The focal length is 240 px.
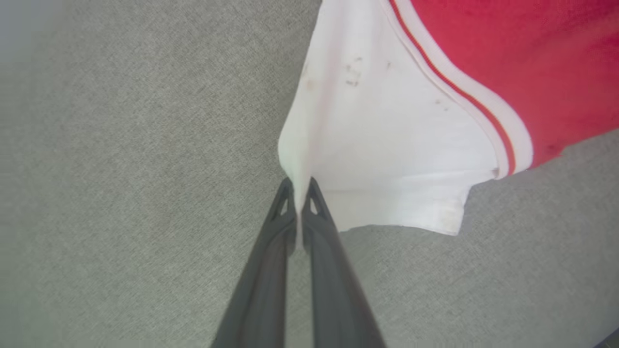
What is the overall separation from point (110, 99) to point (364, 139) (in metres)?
0.175

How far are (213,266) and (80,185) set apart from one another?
11.3 centimetres

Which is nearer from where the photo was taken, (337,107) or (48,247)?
(337,107)

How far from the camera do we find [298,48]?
0.148 m

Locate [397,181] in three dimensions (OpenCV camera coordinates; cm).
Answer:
(5.7, 1.0, 14.7)

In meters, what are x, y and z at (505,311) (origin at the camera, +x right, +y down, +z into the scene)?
(0.136, 0.100, 0.154)

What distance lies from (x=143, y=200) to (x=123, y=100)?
0.071m

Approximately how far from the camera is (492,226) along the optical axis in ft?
0.480

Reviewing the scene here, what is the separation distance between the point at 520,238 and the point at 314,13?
0.642 feet

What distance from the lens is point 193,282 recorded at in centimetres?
15.8

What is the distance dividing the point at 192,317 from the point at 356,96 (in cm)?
18.4

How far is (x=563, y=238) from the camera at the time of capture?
0.482 feet

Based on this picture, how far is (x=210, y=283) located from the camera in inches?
6.20

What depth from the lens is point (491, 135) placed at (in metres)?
0.141

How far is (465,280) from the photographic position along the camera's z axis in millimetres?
150

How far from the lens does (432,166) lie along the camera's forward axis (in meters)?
0.145

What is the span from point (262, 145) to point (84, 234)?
14.6 centimetres

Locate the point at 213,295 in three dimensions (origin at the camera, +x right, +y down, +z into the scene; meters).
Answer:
(-0.064, 0.088, 0.158)

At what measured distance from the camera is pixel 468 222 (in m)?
0.147
